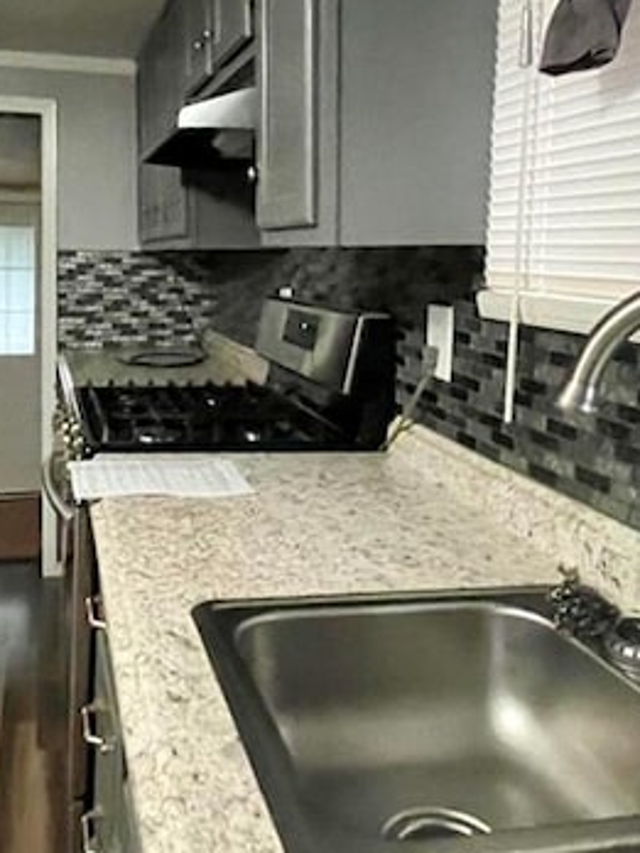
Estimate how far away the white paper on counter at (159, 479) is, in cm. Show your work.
Edges: (68, 480), (247, 475)
Actual size ~ 35.6 cm
Size in pixels = sqrt((247 - 68)**2 + (480 - 475)**2) = 179 px
Focal length ~ 840 px
Distance = focal length * actual size / size in pixels = 840 * 35.6 / 179 = 167.1 cm
